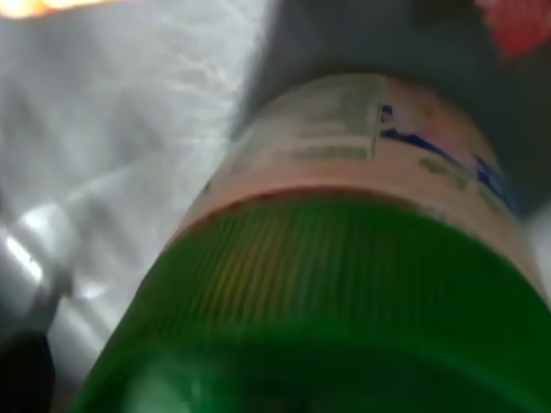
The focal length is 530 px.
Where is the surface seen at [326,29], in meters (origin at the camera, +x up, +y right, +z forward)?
(0.041, 0.012, 0.118)

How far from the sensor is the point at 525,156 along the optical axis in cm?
12.7

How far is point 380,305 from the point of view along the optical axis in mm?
60

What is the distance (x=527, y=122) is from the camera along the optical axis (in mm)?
122

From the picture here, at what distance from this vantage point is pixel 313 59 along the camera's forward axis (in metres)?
0.12

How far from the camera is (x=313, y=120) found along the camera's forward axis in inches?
3.95

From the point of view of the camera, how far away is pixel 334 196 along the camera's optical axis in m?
0.08

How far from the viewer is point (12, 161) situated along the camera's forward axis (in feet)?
0.50

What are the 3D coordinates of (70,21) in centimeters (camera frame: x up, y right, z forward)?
(4.5, -5.0, 12.8)

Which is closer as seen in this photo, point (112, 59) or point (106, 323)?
point (112, 59)

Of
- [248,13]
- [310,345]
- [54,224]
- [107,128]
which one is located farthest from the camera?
[54,224]

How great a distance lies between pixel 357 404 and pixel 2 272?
148 millimetres

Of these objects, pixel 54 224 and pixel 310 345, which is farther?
pixel 54 224

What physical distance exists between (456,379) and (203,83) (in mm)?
96

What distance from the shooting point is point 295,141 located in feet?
0.31

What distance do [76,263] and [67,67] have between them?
0.06m

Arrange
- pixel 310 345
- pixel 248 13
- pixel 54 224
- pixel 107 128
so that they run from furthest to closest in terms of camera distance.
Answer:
pixel 54 224
pixel 107 128
pixel 248 13
pixel 310 345

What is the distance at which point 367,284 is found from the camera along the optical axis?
63mm

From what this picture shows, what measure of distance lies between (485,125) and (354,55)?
3.6 centimetres

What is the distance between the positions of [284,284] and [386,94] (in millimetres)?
61

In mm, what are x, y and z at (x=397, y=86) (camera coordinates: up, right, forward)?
(27, 27, 115)

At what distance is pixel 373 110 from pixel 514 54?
2.9 cm
